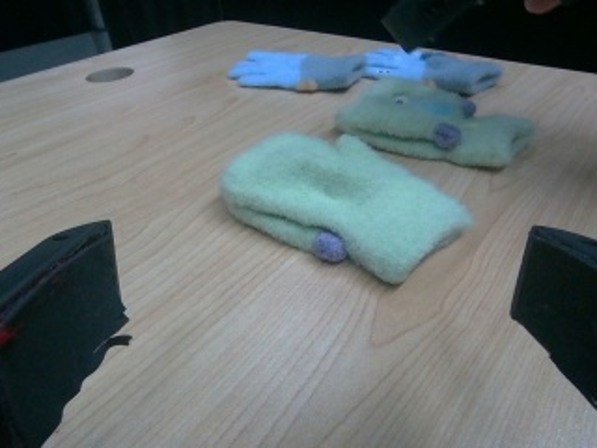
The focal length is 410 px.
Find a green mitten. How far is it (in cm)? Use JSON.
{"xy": [325, 196], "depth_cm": 19.5}
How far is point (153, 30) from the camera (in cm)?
149.0
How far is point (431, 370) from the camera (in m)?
0.141
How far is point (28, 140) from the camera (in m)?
0.309
